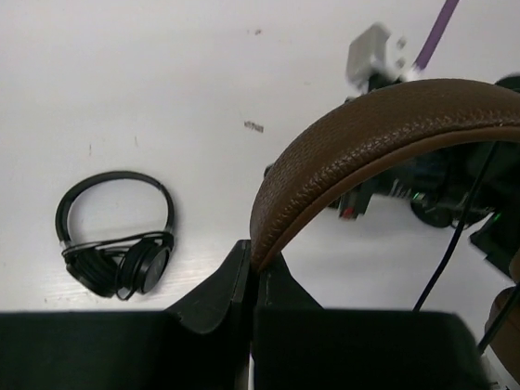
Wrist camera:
What's the depth to the small all-black headphone?
Depth: 43.5 centimetres.
Determine whether the small all-black headphone is wider than 9.8 centimetres. Reply YES or NO.
YES
What distance separates the small all-black headphone at [145, 253] from the brown headband at [405, 121]?
About 39.7 centimetres, straight-line.
